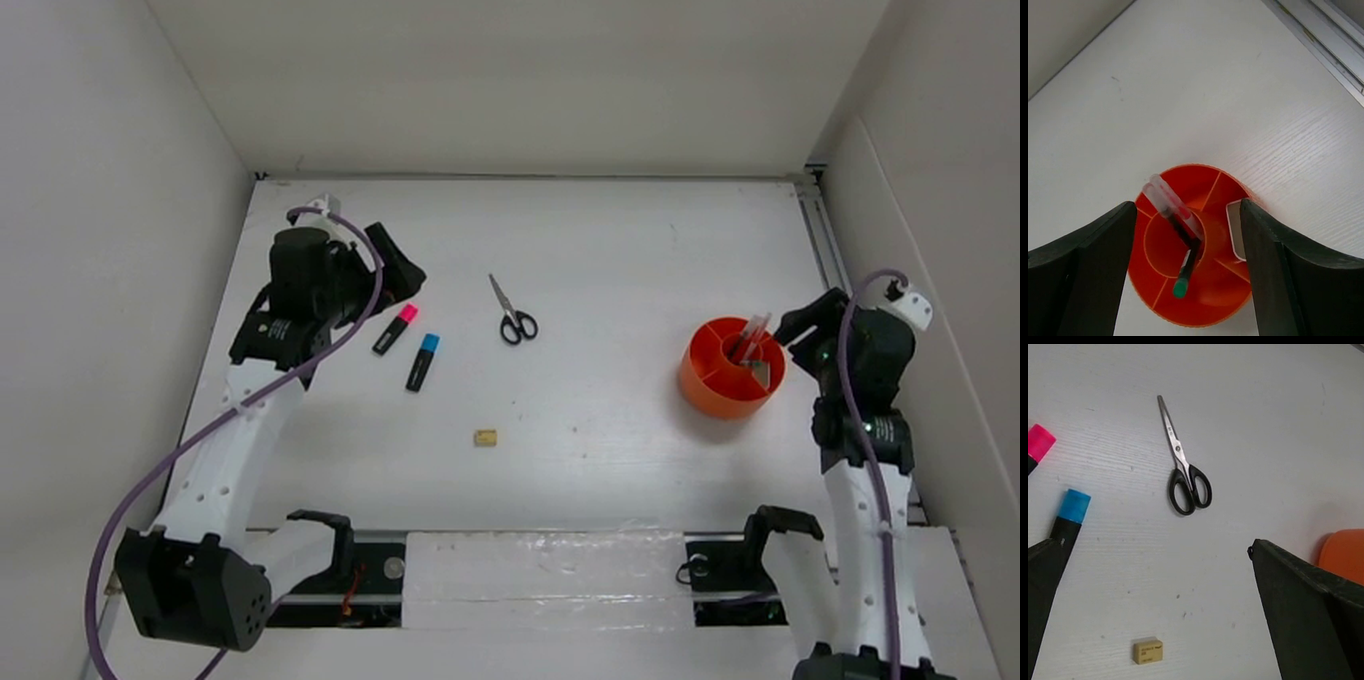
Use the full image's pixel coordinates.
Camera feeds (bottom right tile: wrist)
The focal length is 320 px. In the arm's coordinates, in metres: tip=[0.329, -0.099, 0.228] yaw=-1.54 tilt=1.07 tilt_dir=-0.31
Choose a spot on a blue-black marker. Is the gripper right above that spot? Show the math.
Blue-black marker: at (1069, 519)
Spot straight below the gripper: (1056, 541)
Error right in the image ≈ 0.009 m
Error up in the image ≈ 0.024 m
Image right, in the arm's axes = (cos(yaw), sin(yaw)) = (cos(-1.54), sin(-1.54)) = (0.031, -1.000)
Image up, in the arm's axes = (-sin(yaw), cos(yaw)) = (1.000, 0.031)
Move = error right × image right + error up × image up = 0.009 × (0.031, -1.000) + 0.024 × (1.000, 0.031) = (0.024, -0.008) m
New position = tip + move = (0.329, -0.099) + (0.024, -0.008) = (0.353, -0.107) m
Distance to move = √(0.024² + (-0.008)²) = 0.025 m
Lined up (within 0.02 m)? 0.025 ≥ 0.02, so no
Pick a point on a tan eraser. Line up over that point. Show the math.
Tan eraser: at (1148, 651)
Spot straight below the gripper: (1056, 541)
Error right in the image ≈ 0.105 m
Error up in the image ≈ -0.129 m
Image right, in the arm's axes = (cos(yaw), sin(yaw)) = (cos(-1.54), sin(-1.54)) = (0.031, -1.000)
Image up, in the arm's axes = (-sin(yaw), cos(yaw)) = (1.000, 0.031)
Move = error right × image right + error up × image up = 0.105 × (0.031, -1.000) + (-0.129) × (1.000, 0.031) = (-0.126, -0.109) m
New position = tip + move = (0.329, -0.099) + (-0.126, -0.109) = (0.203, -0.208) m
Distance to move = √((-0.126)² + (-0.109)²) = 0.167 m
Lined up before moving (within 0.02 m)? 0.167 ≥ 0.02, so no
